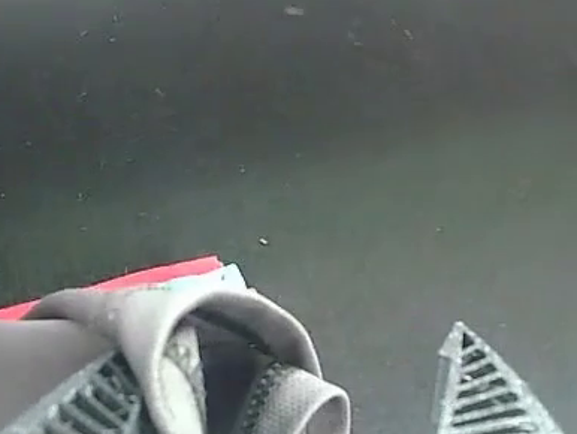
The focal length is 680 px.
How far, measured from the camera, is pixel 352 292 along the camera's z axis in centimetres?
30.6

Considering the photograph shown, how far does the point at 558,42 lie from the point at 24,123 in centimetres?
29.4

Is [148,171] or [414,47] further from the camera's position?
[414,47]

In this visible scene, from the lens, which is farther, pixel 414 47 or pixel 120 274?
pixel 414 47

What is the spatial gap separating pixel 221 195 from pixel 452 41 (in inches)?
6.42

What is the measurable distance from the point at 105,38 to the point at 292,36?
96mm

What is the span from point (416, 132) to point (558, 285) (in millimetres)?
98

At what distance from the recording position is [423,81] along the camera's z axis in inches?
14.38

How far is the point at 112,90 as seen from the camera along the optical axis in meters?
0.313

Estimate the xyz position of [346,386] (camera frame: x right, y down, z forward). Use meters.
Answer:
(0.024, 0.071, 0.288)

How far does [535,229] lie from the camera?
34.6 cm

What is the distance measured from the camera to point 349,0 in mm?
374

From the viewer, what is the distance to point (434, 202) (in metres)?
0.337

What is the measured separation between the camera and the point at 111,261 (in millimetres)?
280

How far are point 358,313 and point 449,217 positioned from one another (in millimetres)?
70

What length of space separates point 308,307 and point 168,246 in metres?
0.067

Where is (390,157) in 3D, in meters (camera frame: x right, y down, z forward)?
(0.050, -0.029, 0.340)

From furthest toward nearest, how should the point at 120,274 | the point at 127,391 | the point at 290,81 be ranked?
the point at 290,81, the point at 120,274, the point at 127,391

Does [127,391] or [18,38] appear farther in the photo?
[18,38]

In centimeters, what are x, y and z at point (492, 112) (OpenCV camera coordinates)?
(10.5, -5.4, 36.9)

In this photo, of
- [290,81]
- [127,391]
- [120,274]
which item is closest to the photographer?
[127,391]

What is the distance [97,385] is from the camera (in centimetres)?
9.5

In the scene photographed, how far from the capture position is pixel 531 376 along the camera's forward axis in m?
0.313
